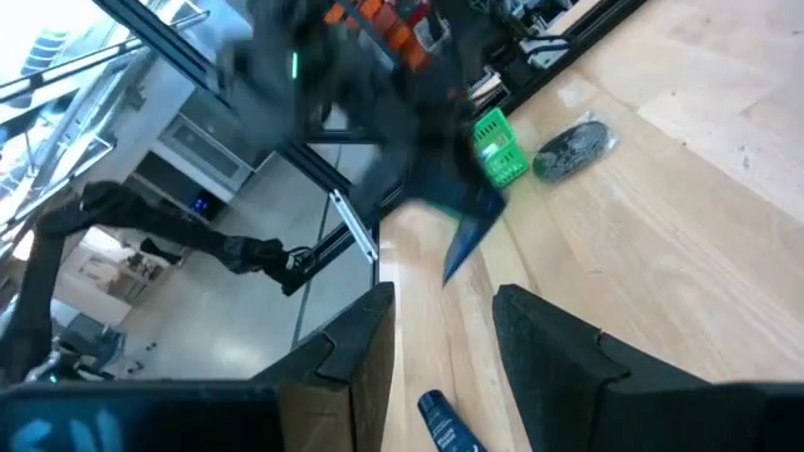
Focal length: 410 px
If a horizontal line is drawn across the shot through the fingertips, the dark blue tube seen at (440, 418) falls below it.
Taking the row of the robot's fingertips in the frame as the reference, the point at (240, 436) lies below it.
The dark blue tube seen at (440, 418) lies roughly 30 cm from the fingertips.
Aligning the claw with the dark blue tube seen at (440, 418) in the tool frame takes 2 cm right and 24 cm down.
